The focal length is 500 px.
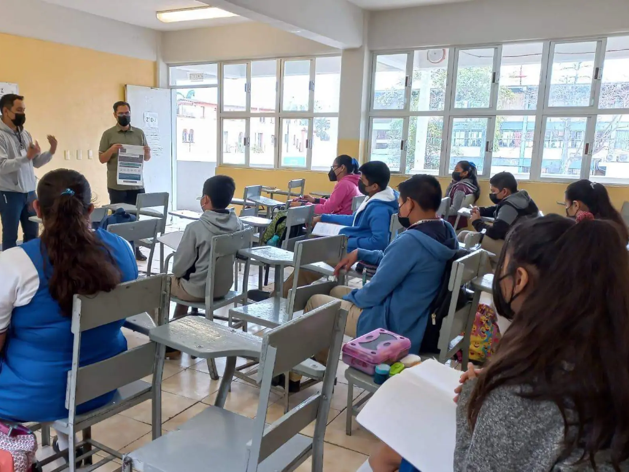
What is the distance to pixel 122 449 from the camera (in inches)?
79.5

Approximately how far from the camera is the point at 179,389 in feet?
8.45

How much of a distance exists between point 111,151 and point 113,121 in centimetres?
259

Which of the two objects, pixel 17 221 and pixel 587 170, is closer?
pixel 17 221

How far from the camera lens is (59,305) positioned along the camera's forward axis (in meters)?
1.43

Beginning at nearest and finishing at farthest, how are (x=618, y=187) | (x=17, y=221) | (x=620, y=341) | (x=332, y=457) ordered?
(x=620, y=341), (x=332, y=457), (x=17, y=221), (x=618, y=187)

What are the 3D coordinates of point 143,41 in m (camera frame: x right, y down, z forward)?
(-2.63, -2.99, 7.59)

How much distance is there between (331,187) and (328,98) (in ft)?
4.23

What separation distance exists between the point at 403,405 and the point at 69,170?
1.26 m

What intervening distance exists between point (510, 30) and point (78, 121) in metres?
5.55

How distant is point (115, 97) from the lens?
7112mm

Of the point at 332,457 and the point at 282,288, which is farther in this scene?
the point at 282,288

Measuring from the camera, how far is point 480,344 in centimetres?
283

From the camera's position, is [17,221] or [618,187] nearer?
[17,221]

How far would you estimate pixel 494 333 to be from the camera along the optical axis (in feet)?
9.23

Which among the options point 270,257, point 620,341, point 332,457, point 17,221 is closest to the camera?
point 620,341

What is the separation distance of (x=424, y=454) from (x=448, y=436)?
0.25ft

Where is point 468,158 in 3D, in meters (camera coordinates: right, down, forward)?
(1.96, -0.99, 6.51)

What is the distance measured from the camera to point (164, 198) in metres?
4.47

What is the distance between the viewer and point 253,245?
4474mm

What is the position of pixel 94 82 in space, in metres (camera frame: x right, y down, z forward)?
(-3.03, -2.11, 6.76)

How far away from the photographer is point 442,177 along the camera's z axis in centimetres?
664

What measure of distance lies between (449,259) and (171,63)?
7.17 m
